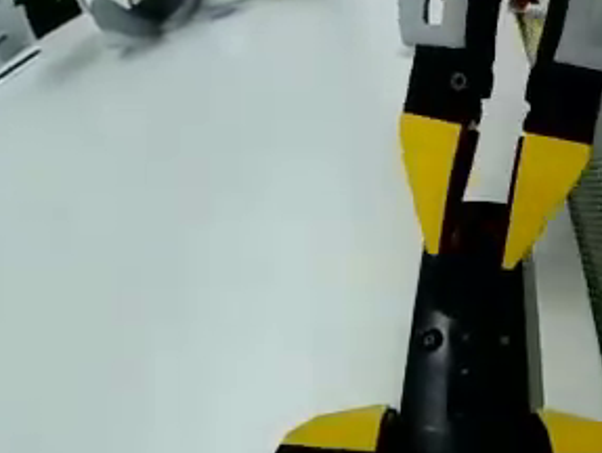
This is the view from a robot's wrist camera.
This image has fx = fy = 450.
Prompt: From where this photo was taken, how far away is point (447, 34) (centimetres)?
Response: ~11.5 cm

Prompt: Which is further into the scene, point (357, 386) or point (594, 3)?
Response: point (357, 386)

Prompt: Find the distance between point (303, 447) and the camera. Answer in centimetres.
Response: ~9.0 cm

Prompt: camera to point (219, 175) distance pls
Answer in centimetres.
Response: ~25.7 cm

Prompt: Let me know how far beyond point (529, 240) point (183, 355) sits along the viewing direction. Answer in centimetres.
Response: ~5.1 cm

